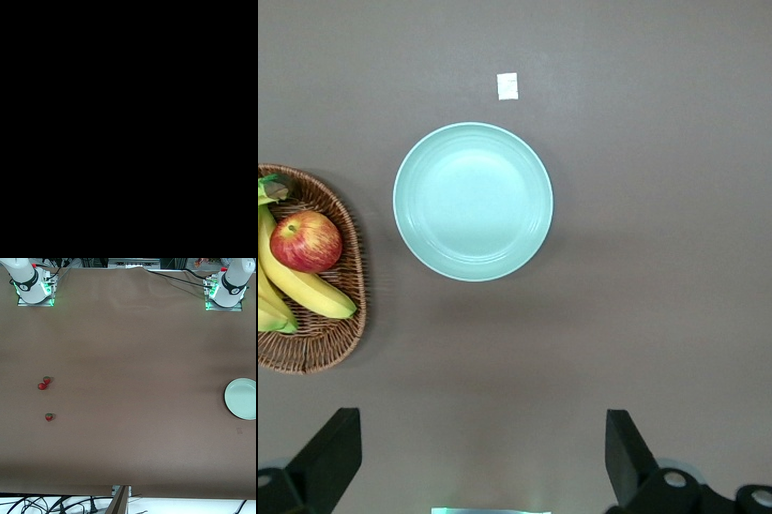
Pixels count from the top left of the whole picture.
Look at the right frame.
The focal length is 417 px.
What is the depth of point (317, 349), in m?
0.571
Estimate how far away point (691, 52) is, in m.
0.490
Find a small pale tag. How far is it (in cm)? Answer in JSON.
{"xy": [507, 86], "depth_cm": 50.1}
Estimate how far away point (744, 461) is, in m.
0.640
